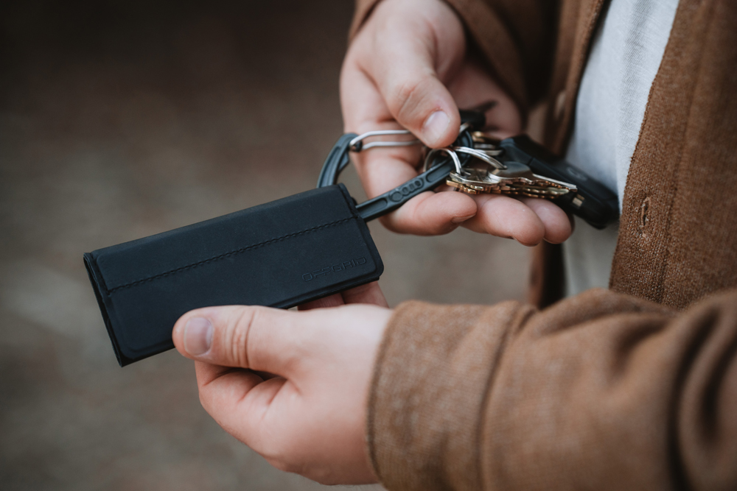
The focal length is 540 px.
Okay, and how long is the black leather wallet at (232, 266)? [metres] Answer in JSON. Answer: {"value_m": 0.121}
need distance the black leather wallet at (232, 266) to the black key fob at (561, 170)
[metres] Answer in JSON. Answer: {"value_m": 0.172}
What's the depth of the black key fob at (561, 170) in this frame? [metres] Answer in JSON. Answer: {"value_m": 0.277}
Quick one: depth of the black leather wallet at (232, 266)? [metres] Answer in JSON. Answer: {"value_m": 0.232}
